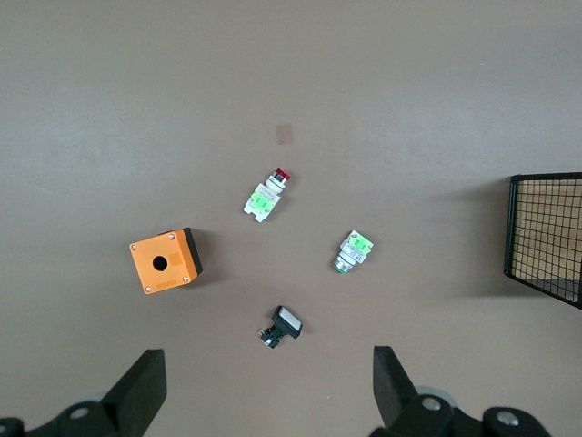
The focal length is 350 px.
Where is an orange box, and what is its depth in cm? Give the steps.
Position in the image: (166, 259)
Edges: (158, 234), (174, 286)
Apparent size = sqrt((174 - 158)**2 + (286 - 234)**2) = 54 px
True size ~ 7.5 cm
Distance from the camera = focal length * true size / apparent size = 350 * 7.5 / 54 = 48.6 cm
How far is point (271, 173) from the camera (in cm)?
54.3
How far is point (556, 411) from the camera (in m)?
0.575
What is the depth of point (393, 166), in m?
0.537
